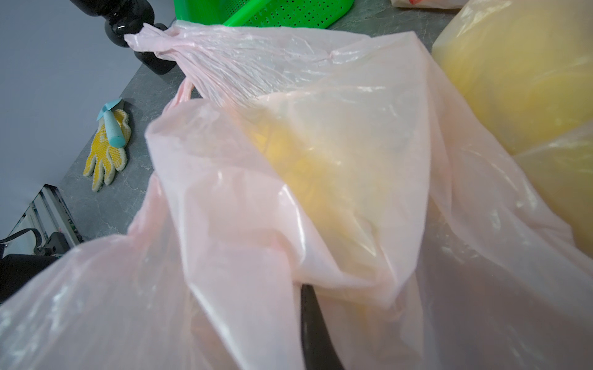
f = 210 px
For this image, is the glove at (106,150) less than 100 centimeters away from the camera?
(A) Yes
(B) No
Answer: (A)
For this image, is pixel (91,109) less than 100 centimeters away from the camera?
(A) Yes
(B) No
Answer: (A)
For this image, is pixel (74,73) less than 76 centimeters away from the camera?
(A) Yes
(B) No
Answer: (A)
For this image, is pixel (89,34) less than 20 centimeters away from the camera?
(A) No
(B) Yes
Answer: (A)
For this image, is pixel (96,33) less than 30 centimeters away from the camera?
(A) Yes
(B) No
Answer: (B)
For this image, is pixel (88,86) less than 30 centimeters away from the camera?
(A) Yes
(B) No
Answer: (B)
